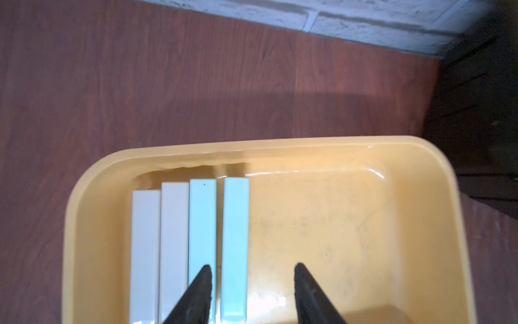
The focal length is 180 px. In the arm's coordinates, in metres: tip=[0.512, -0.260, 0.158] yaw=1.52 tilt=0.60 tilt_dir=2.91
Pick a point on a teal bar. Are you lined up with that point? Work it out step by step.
Teal bar: pixel (236, 199)
Where the gripper would land if lowered vertically: (246, 228)
Offset right in the image ≈ -0.010 m
Offset up in the image ≈ 0.027 m
Image right, in the arm's axes = (cos(yaw), sin(yaw)) = (cos(1.52), sin(1.52)) = (0.051, 0.999)
Image up, in the arm's axes = (-sin(yaw), cos(yaw)) = (-0.999, 0.051)
Move = offset right × image right + offset up × image up = -0.010 × (0.051, 0.999) + 0.027 × (-0.999, 0.051) = (-0.027, -0.009) m
New position = tip + move = (0.512, -0.260) + (-0.027, -0.009) = (0.485, -0.269) m
Distance to move = √((-0.027)² + (-0.009)²) = 0.028 m
Lined up (within 0.02 m)? 0.028 ≥ 0.02, so no
